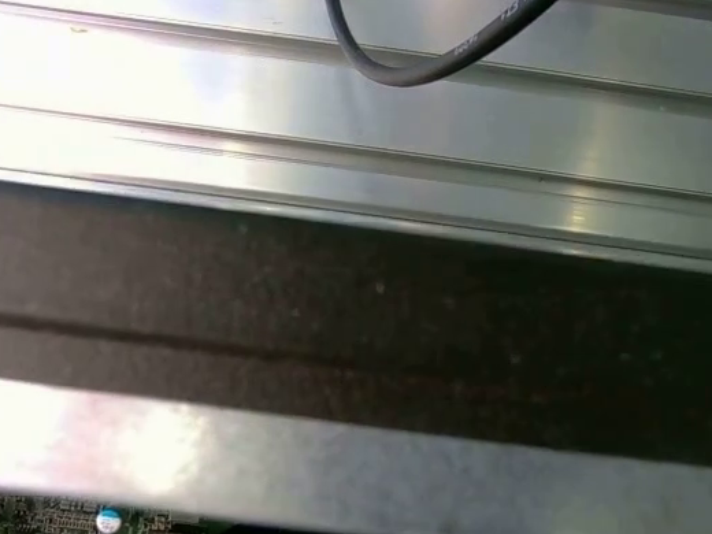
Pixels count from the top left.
Seen from the camera, the surface at (184, 103) lies at a depth of 0.22 m.
Taking depth into account, the surface at (80, 126) and the surface at (608, 143) are 0.21 m apart.
Measured from the camera, the surface at (441, 25) is 0.21 m away.
Seen from the camera, of the surface at (608, 143) and the surface at (115, 533) the further one is the surface at (608, 143).
Seen from the camera, the surface at (703, 145) lies at a depth of 0.22 m.
By my estimate, the surface at (80, 126) is 0.22 m from the camera.
The camera sees the surface at (352, 8) at a depth of 0.21 m.
The direct distance between the surface at (184, 103) and the surface at (115, 533) works out to 0.16 m.
